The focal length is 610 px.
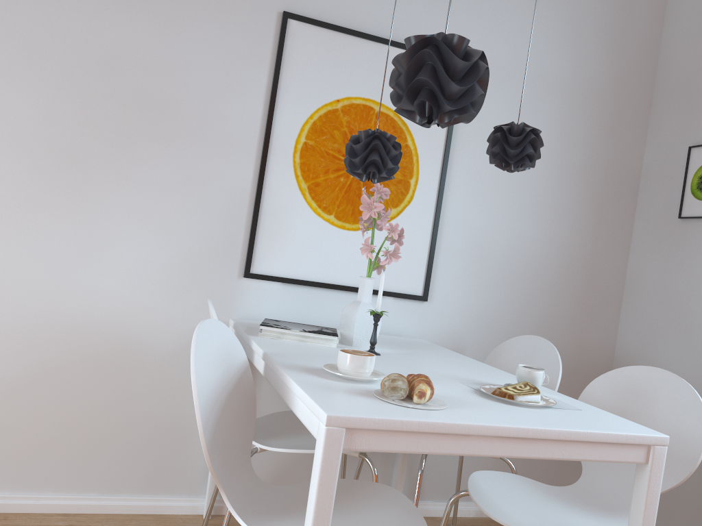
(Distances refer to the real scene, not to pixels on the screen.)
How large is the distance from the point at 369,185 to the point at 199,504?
1429 millimetres

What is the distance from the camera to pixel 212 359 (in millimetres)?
1466

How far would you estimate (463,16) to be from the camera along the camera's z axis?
2.62 m

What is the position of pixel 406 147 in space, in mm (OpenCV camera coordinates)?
(309, -458, 2556)

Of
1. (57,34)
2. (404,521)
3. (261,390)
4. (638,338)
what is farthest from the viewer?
(638,338)

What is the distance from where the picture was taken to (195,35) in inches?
90.0

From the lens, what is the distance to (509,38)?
8.84 ft

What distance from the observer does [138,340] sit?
2272mm

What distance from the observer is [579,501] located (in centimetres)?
183

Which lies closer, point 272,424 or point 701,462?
point 272,424

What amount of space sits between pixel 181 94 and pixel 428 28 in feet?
3.54

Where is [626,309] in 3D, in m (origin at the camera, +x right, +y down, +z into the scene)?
(1.41, 0.26, 2.91)

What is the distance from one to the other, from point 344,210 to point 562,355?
4.19 feet

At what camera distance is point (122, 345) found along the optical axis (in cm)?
226

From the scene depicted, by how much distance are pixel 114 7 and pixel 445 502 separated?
243 cm

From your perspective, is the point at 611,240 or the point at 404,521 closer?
the point at 404,521

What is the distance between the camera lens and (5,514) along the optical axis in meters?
2.13

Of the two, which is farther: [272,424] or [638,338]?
[638,338]

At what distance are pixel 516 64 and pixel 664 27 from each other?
0.86 metres

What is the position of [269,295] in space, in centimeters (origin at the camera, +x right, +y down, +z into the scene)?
(-25, 16, 242)

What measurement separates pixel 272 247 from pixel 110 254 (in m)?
0.60

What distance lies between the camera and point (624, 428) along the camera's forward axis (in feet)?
4.60

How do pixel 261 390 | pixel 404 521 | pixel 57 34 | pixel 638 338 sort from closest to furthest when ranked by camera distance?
pixel 404 521 → pixel 57 34 → pixel 261 390 → pixel 638 338
